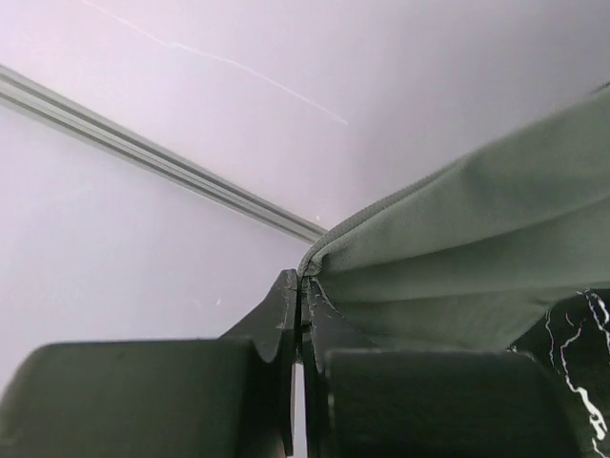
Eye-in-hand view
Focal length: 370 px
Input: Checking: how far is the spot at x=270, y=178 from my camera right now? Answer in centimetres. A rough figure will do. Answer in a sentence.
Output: From where the picture was taken, the spot at x=270, y=178 is about 64 centimetres away.
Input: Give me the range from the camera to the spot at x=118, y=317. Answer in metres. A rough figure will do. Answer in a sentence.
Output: The spot at x=118, y=317 lies at roughly 0.43 metres from the camera.
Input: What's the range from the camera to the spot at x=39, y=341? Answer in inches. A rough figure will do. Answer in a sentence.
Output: The range from the camera to the spot at x=39, y=341 is 15 inches.
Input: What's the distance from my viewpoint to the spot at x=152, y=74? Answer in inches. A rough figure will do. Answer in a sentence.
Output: The range from the camera to the spot at x=152, y=74 is 18 inches.
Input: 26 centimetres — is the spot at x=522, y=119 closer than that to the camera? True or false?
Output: False.
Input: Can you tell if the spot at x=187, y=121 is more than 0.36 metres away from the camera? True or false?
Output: True.
